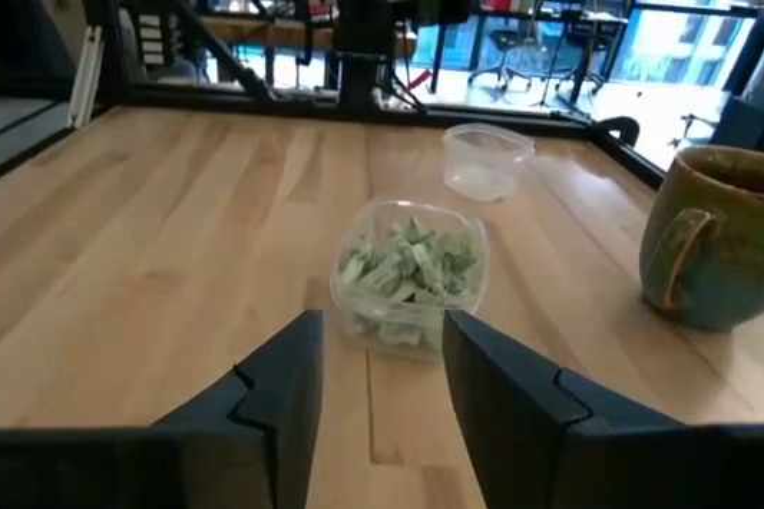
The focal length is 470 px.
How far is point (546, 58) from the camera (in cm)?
398.0
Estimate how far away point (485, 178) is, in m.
0.495
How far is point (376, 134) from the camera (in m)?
0.669
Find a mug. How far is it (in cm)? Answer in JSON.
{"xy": [727, 237], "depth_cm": 28.3}
